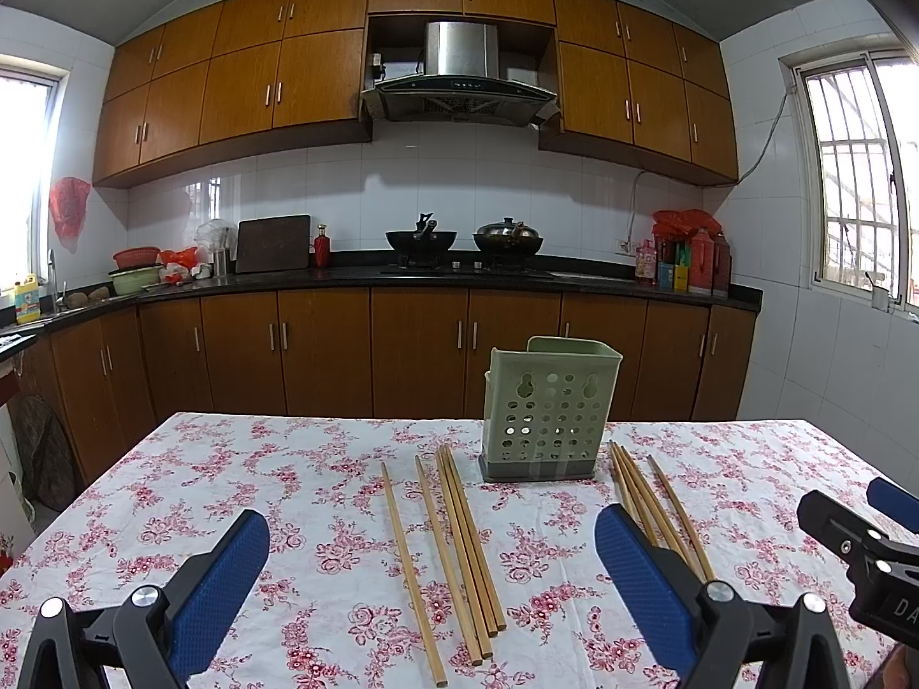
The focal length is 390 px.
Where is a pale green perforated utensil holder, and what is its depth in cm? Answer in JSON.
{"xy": [549, 394], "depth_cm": 36.9}
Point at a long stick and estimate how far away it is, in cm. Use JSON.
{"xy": [464, 615], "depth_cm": 23.9}
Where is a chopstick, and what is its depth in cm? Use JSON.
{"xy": [393, 508], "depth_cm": 35.6}
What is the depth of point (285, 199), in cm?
180.1
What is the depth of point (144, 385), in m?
1.50
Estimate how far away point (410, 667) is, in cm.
20.0
